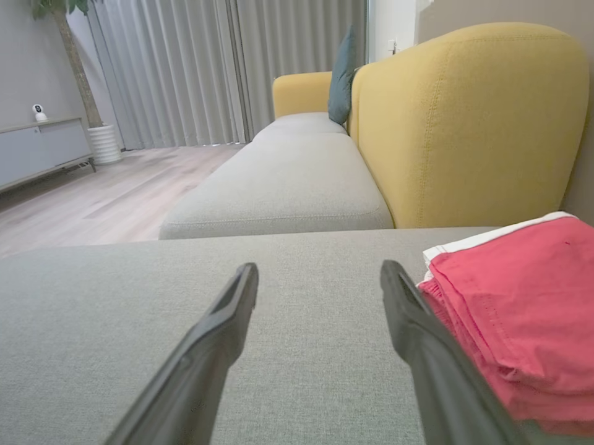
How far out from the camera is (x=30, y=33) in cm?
274.7

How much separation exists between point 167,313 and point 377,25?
10.116 feet

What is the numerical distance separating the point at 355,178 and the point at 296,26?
321.0 cm

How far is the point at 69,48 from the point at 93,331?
374.7 cm

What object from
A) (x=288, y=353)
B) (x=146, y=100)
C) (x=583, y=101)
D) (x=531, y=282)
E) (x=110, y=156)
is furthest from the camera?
(x=146, y=100)

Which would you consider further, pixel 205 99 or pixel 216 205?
pixel 205 99

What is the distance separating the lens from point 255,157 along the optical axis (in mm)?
1129

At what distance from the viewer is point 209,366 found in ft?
0.23

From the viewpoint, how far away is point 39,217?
6.272ft

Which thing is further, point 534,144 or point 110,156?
point 110,156

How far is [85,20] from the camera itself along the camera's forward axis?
11.220 ft

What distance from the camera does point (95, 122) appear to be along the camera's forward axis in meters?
3.25

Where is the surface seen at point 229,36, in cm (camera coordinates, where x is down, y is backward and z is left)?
(-199.8, -345.0, 71.5)

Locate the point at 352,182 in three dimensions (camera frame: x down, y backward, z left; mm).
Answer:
(-106, -822, -151)

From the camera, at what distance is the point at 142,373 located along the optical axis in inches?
10.43

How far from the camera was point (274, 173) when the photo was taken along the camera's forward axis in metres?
0.90

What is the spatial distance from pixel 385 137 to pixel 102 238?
1418 mm

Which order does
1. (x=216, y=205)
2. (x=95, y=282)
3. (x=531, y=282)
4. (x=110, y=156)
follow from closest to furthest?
(x=531, y=282), (x=95, y=282), (x=216, y=205), (x=110, y=156)

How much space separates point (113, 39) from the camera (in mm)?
3570

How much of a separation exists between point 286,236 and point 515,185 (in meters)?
0.44

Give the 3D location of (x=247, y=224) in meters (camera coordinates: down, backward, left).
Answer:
(0.005, -0.694, 0.111)

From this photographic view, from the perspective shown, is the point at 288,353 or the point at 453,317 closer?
the point at 453,317

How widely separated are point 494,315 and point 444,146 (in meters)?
0.42
